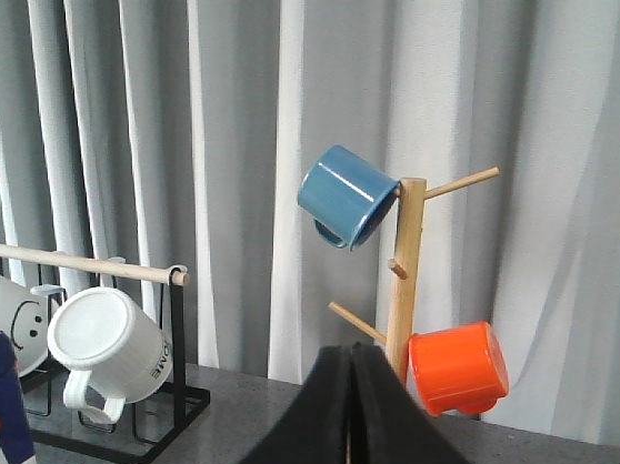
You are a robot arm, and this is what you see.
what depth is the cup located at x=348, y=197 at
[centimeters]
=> 45.9
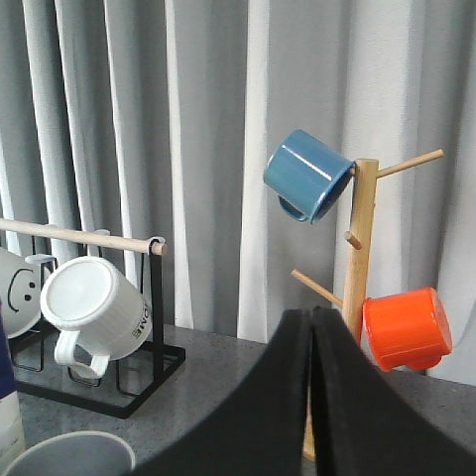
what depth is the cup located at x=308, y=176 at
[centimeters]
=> 46.0
